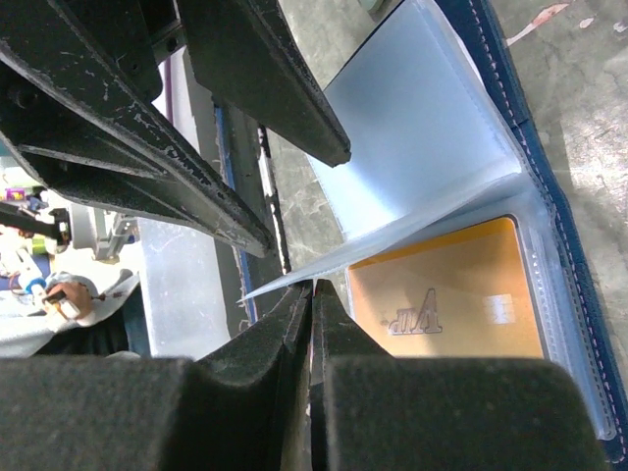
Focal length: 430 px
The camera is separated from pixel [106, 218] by 95 centimetres.
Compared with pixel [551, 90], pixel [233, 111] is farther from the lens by 21 centimetres.
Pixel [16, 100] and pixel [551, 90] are 16 centimetres apart.
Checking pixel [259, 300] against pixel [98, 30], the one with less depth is pixel [98, 30].
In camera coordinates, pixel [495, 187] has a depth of 13 centimetres.
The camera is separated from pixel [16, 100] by 12 centimetres.
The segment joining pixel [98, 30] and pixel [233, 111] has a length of 20 centimetres.
